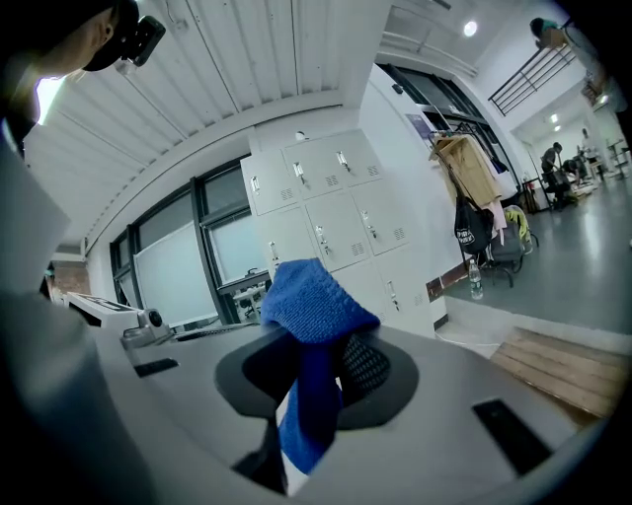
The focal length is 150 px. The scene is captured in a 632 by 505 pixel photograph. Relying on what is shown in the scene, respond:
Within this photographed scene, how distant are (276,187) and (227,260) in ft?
3.890

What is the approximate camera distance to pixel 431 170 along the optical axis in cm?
140.0

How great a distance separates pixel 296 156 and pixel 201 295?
72.66 inches

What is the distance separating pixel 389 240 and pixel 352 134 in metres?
0.801

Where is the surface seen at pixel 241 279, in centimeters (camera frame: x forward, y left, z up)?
(150.6, 82.5, -33.7)

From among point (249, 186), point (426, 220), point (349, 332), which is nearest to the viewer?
point (349, 332)

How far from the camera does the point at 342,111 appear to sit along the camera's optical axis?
1422 mm

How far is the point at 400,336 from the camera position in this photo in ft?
0.222

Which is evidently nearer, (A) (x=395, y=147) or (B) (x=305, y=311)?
(B) (x=305, y=311)

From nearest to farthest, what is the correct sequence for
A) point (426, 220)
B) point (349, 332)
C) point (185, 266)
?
point (349, 332), point (426, 220), point (185, 266)

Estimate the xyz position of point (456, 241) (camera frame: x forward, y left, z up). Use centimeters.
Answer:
(135.5, -161.3, 8.8)

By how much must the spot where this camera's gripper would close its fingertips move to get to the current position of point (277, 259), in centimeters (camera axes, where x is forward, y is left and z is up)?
(73.3, 21.9, -1.1)

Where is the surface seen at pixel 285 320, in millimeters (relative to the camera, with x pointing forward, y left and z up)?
(80, 18, -41)

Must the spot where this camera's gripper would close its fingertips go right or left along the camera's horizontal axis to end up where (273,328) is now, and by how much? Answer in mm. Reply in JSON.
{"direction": "left", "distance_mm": 19}

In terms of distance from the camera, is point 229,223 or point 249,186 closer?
point 249,186

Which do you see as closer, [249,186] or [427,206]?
[249,186]

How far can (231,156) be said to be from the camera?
156.4 centimetres

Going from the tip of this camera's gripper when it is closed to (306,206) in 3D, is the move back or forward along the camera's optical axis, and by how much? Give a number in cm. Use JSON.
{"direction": "forward", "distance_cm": 76.0}

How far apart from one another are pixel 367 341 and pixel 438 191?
2.037 metres

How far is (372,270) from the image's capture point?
2.787 feet

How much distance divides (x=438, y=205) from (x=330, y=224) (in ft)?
4.700

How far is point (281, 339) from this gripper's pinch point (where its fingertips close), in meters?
0.037

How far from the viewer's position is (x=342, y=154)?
898mm

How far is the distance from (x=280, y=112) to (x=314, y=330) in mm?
2081

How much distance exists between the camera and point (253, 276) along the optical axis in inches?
59.33

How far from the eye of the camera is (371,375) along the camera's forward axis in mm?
59

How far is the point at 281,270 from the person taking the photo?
0.384ft
